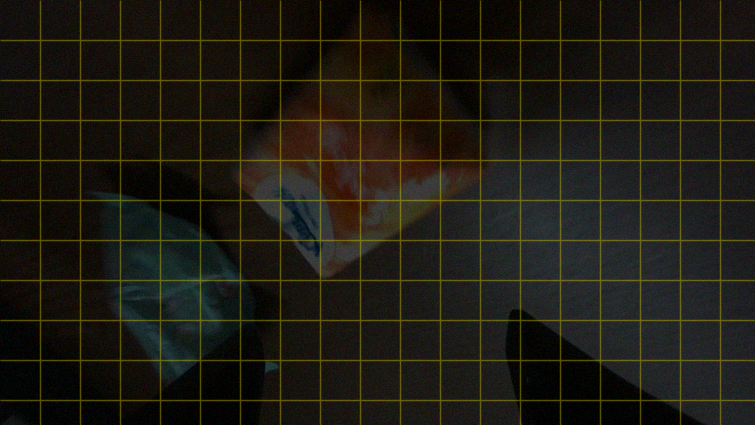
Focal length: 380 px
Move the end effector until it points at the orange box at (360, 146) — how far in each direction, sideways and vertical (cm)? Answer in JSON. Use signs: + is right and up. {"right_cm": -0.4, "up_cm": 4.2}
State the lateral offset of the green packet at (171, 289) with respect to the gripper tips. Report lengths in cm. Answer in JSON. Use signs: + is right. {"right_cm": -8.3}
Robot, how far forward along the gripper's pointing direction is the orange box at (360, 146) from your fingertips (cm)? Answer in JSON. {"estimate_cm": 3.4}
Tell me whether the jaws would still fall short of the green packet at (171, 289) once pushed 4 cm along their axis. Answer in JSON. {"estimate": true}
